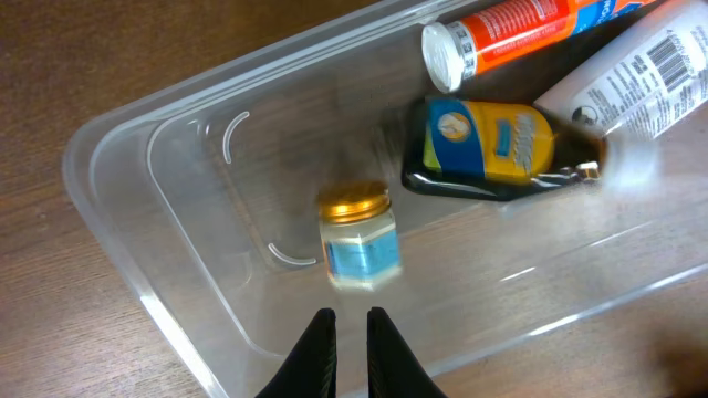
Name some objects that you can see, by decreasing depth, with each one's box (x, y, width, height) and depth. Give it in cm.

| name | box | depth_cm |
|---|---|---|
| clear plastic bin | [64, 1, 644, 396] | 20.7 |
| small jar with gold lid | [317, 181, 83, 110] | 18.2 |
| white bottle | [535, 0, 173, 139] | 18.1 |
| dark glass bottle | [402, 98, 204, 103] | 18.0 |
| orange bottle with white cap | [423, 0, 231, 93] | 16.8 |

